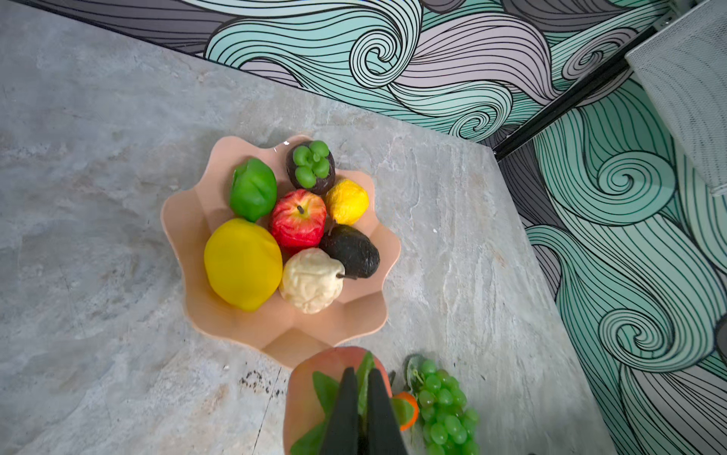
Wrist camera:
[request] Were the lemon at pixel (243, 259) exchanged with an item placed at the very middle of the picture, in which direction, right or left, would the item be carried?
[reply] Left
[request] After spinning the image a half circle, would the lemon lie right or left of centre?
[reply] Right
